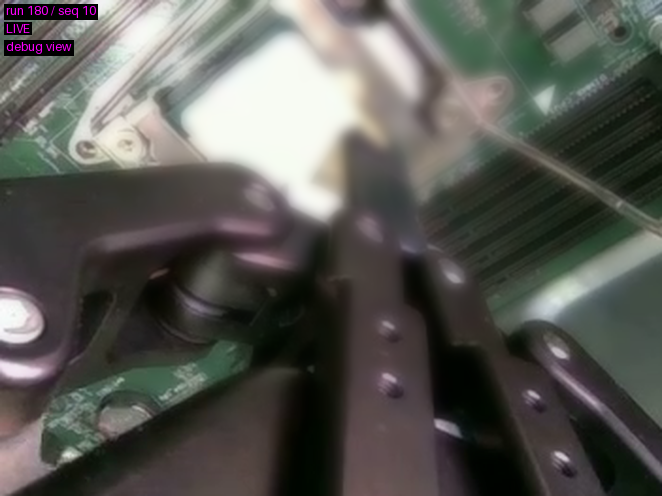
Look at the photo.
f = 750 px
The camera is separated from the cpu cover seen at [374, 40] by 17.3 cm.
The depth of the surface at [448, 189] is 21.0 cm.
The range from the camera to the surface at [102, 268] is 8.9 cm.
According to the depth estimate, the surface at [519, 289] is 22.9 cm from the camera.
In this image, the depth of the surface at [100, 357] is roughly 9.9 cm.
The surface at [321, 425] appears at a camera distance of 7.7 cm.
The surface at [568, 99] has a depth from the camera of 19.5 cm.
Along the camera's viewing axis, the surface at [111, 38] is 17.9 cm out.
